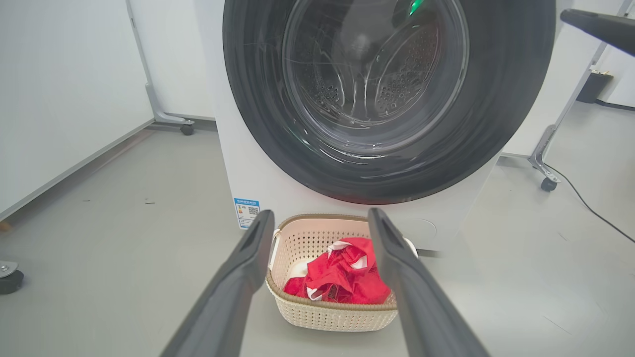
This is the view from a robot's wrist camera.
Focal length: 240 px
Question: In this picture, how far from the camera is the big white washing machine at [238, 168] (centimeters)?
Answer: It's 59.1 cm away.

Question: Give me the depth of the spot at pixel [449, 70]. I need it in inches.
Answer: Maybe 16.1 in.

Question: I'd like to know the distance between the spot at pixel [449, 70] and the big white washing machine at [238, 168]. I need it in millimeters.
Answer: Roughly 482 mm in a straight line.

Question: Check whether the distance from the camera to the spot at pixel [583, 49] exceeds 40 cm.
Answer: Yes

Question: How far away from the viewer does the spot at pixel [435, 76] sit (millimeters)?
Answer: Approximately 428 mm.

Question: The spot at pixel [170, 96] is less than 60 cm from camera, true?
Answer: No

